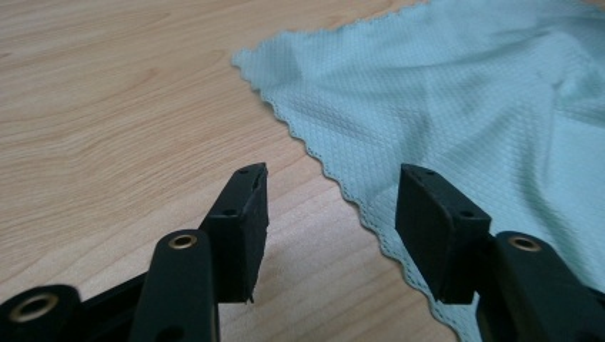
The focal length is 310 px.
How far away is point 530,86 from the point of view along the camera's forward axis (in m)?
0.18

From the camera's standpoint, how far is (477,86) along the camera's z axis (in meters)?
0.18

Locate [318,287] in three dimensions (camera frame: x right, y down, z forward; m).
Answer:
(0.006, 0.041, 0.111)

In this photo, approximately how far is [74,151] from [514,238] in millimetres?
175

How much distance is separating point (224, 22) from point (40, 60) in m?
0.12

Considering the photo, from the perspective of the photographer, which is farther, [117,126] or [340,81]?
[340,81]

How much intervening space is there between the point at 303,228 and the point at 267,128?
5.7cm

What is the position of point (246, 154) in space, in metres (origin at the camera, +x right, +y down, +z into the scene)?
(-0.027, -0.008, 0.146)

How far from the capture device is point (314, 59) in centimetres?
19.0

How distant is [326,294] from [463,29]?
20.3 cm

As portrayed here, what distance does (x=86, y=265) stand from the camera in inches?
4.50

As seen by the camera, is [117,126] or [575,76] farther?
[575,76]

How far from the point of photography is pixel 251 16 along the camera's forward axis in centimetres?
21.9

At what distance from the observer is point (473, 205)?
0.241 ft

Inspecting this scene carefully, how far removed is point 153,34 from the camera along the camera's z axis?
20.5 cm

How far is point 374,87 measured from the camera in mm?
175

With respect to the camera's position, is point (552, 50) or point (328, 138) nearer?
point (328, 138)

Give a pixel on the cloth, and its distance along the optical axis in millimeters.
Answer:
[457, 100], 169 millimeters
